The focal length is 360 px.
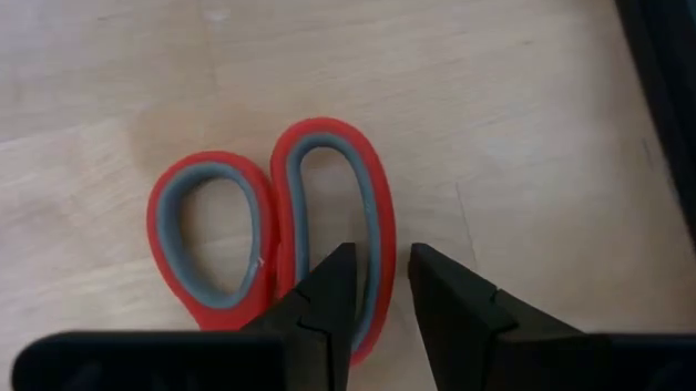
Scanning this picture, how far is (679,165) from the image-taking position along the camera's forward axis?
10.5 cm

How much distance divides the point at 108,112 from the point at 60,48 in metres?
0.03

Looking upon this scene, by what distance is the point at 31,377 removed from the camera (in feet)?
0.11

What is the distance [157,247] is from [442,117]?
0.09m

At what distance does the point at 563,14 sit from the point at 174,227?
0.450 ft

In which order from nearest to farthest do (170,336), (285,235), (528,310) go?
(170,336), (528,310), (285,235)

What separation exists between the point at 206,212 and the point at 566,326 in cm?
9.7

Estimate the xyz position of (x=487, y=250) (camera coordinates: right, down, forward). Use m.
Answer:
(0.042, 0.017, 0.108)

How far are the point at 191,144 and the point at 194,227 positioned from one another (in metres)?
0.03

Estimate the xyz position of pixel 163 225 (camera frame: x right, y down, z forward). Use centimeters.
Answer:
(-5.3, 0.9, 10.3)

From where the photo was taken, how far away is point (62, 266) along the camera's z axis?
0.365 ft

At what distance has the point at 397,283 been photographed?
0.11m

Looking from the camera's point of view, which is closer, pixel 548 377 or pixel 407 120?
pixel 548 377

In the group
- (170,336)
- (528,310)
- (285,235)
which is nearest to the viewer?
(170,336)

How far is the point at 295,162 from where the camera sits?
0.10 meters

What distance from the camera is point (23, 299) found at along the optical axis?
111mm

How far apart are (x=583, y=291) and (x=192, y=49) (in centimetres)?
14.3

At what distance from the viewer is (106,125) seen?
11.4 cm

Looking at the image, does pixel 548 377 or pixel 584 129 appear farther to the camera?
pixel 584 129

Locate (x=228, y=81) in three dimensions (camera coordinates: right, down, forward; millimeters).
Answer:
(-38, -37, 115)

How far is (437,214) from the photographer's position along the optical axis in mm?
109

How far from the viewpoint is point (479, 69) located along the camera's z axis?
11.2 cm
